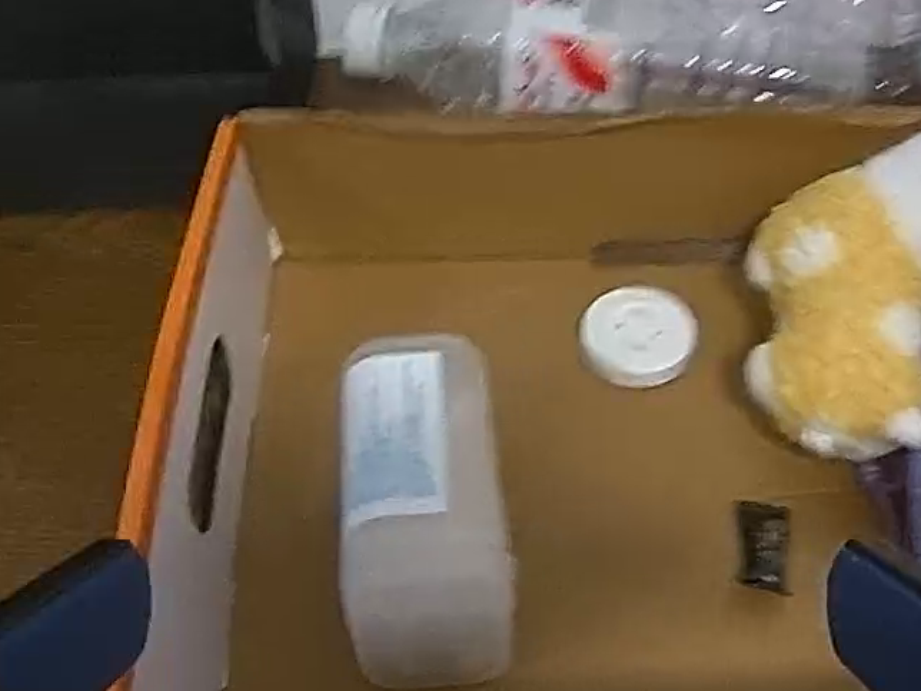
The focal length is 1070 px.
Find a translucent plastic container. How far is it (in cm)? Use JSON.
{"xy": [422, 505], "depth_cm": 26.7}
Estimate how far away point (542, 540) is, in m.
0.333
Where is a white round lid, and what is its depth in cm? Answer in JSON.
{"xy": [635, 335], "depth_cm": 38.1}
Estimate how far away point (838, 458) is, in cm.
35.1
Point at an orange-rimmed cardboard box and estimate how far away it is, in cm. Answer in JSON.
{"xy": [175, 358], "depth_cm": 29.5}
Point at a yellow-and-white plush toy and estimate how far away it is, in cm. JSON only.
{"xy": [898, 258], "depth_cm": 33.3}
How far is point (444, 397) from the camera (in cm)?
29.3
